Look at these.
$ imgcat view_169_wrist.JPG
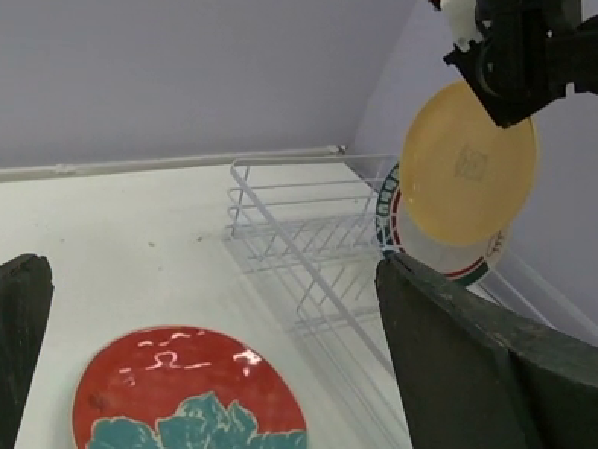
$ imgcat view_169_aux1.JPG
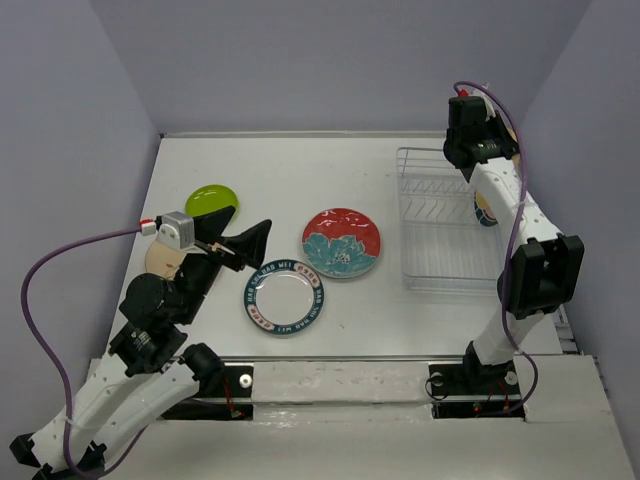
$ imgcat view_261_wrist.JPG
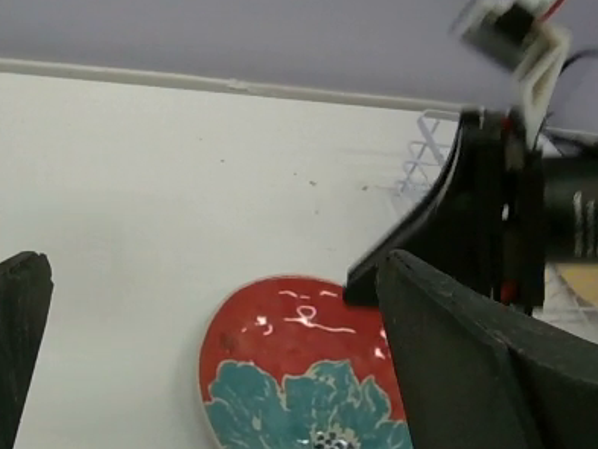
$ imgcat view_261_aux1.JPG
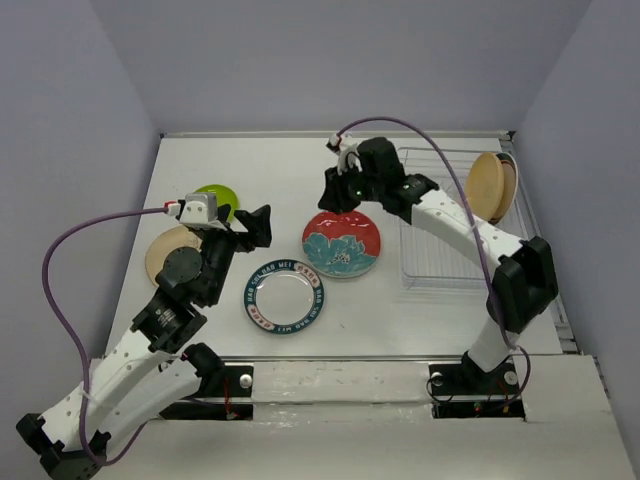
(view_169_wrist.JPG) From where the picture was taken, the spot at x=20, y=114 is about 71.6 cm away.
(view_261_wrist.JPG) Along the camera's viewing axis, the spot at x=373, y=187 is 71.4 cm out.
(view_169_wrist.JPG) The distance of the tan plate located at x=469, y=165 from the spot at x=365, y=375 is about 27.0 cm.
